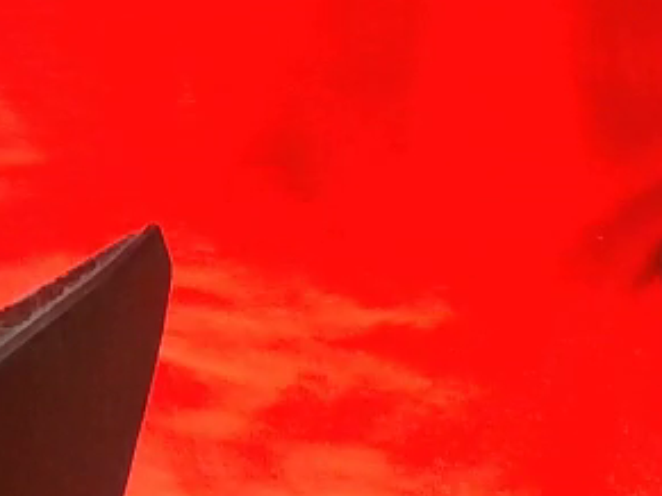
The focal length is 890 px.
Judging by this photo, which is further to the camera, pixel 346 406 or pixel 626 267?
pixel 346 406

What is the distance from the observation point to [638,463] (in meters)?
0.177

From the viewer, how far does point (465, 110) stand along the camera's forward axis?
141mm

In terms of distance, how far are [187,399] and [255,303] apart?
0.033 meters

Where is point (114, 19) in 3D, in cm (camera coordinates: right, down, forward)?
(-3.6, -3.9, 15.2)

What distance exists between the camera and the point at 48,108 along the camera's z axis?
0.166 meters

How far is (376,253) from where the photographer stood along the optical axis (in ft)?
0.529

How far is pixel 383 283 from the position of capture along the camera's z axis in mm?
166

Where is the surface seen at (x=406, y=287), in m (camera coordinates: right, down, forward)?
(0.014, 0.007, 0.165)

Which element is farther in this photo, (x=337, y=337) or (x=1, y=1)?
(x=337, y=337)

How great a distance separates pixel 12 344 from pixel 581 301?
9.6cm

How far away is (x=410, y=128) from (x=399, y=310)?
0.039 meters

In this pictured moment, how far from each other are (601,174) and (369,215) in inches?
1.60

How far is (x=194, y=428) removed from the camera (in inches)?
7.91

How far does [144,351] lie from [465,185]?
58 millimetres

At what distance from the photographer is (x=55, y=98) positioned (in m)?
0.164

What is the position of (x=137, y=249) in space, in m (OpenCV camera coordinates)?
(-0.029, 0.000, 0.141)

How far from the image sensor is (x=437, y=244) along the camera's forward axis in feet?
0.517

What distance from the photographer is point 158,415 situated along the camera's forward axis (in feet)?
0.662

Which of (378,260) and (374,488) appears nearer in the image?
(378,260)

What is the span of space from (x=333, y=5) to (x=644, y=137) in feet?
0.174

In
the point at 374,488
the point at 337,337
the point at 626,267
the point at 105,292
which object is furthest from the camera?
the point at 374,488

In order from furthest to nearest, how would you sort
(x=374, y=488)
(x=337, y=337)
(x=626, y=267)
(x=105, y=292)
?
(x=374, y=488), (x=337, y=337), (x=626, y=267), (x=105, y=292)
